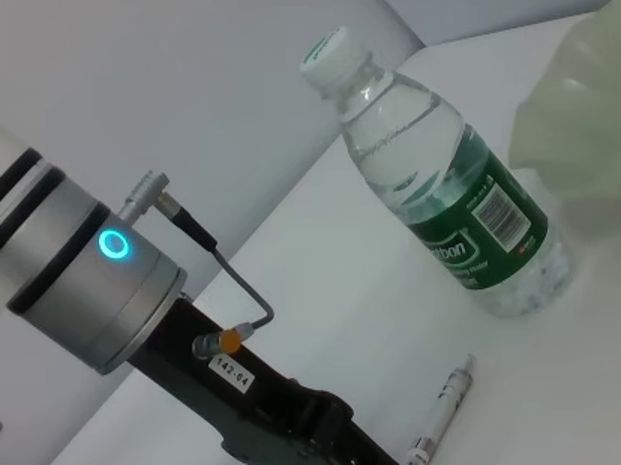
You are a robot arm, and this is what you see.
Length of the bottle (longest side)? Report lengths in centimetres. Use a full sentence.
=> Measured along its longest side, the bottle is about 18.0cm.
How wide is the bottle where the fingers would close on it? Report lengths in centimetres. Use a full sentence.
=> Edge to edge, the bottle spans 5.7cm.
Camera distance of the bottle? Report lengths in centimetres. Use a full sentence.
=> The depth of the bottle is 44.2cm.
How far does the camera sit from the green label? Report lengths in centimetres. Use a full sentence.
=> Seen from the camera, the green label lies at a depth of 45.6cm.
